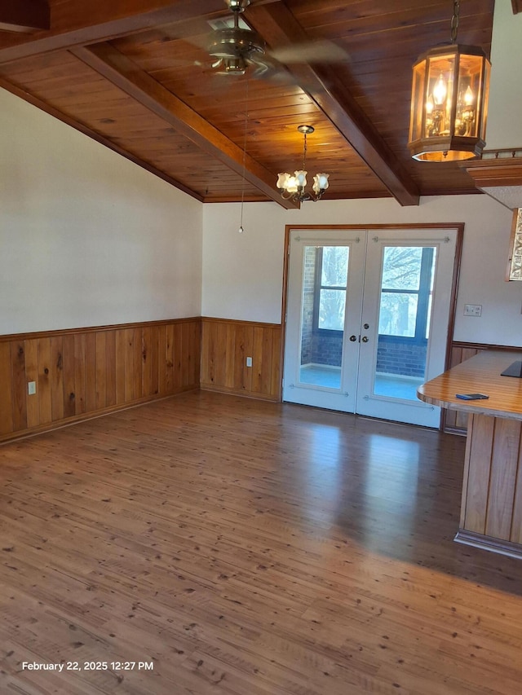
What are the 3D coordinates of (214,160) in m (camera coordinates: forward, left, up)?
(4.99, 0.46, 1.82)

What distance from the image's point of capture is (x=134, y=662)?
198 centimetres

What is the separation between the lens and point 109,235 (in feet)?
16.4

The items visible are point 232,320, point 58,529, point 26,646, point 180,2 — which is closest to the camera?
point 26,646

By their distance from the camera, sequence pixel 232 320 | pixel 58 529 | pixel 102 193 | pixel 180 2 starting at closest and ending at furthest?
pixel 180 2, pixel 58 529, pixel 102 193, pixel 232 320

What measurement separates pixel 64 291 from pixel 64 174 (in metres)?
1.02

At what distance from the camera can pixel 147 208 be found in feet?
17.8

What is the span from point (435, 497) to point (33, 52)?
3.91 m

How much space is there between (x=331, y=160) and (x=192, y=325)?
8.84 feet

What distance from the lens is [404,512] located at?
10.9 ft

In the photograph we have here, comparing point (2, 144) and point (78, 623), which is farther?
point (2, 144)

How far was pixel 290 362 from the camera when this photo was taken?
5918 mm

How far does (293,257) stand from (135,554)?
384 cm

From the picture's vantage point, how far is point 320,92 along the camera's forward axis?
10.5ft

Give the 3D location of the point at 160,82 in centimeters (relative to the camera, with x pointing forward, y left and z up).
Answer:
(367, 72, 190)

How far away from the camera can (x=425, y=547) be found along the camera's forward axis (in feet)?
9.54

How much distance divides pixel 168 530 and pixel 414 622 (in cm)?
142

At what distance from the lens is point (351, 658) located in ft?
6.68

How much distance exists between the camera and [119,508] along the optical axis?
3223mm

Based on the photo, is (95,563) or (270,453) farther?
(270,453)

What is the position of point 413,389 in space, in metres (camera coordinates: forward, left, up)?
(5.27, -1.56, -0.43)

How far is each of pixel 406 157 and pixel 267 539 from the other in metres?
3.20
